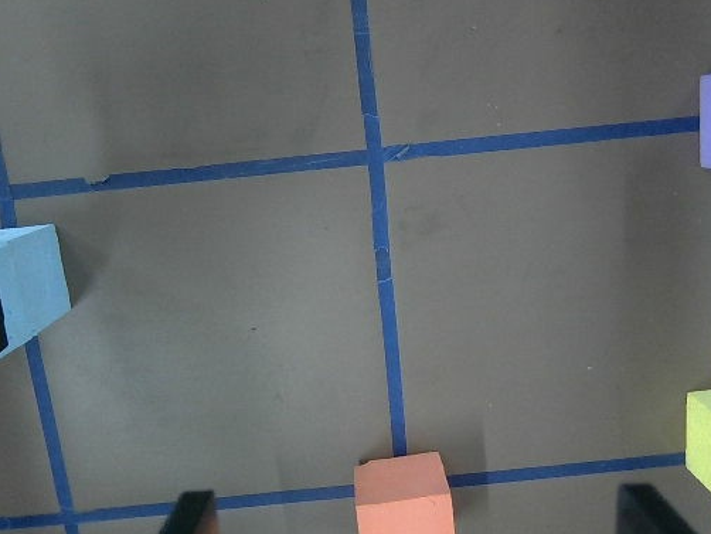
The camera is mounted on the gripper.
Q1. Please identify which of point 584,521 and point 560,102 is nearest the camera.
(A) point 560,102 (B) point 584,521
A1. A

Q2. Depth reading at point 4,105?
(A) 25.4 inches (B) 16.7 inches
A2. B

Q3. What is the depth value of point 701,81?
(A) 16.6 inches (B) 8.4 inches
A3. A

